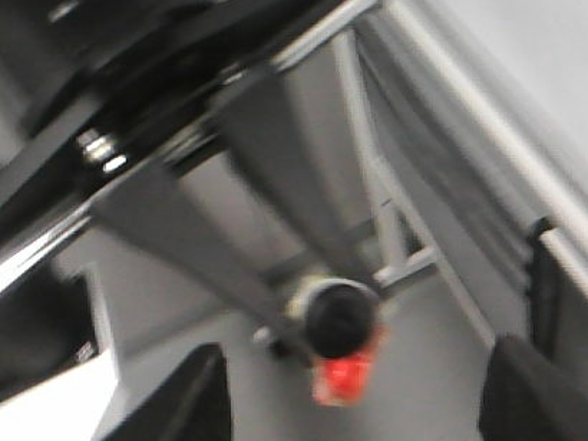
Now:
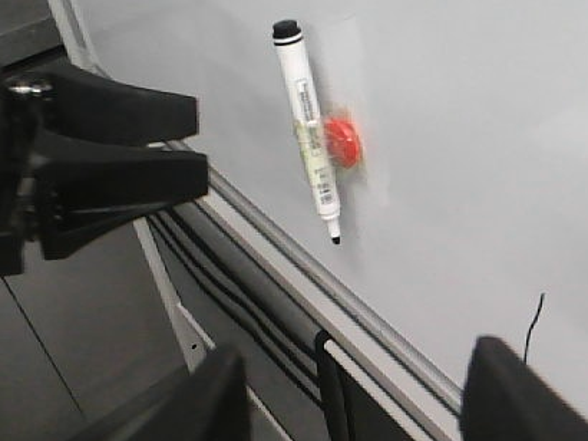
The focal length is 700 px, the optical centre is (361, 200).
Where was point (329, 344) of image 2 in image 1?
[552, 232]
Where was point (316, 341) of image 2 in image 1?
[535, 226]
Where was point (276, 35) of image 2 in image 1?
out of view
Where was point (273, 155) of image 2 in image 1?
out of view
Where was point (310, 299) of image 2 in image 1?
[540, 180]
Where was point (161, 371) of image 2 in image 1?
[348, 221]
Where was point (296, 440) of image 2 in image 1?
[485, 318]
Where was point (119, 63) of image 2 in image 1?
out of view
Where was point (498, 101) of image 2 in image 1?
out of view
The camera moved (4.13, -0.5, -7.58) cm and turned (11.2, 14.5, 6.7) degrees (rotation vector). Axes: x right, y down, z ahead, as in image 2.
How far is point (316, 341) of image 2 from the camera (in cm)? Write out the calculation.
In image 1: (535, 226)
Lens distortion: small
Corrected for the turn = (535, 226) rotated by (-11.2, -14.5, -6.7) degrees = (366, 353)
Parallax in x = 366 − 316 = 50 px
Pixels from centre = 366 − 361 = 5 px
Depth = (focal length × move right − pixels from centre × move ahead) ÷ parallax = (700 × 4.13 − 5 × (-7.58)) ÷ 50 = (2891 − (-37.9)) ÷ 50 = 2928.9 ÷ 50 = 58.6 cm
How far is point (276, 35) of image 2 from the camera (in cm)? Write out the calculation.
In image 1: out of view, so can't triangulate
Depth ≈ 34.5 cm
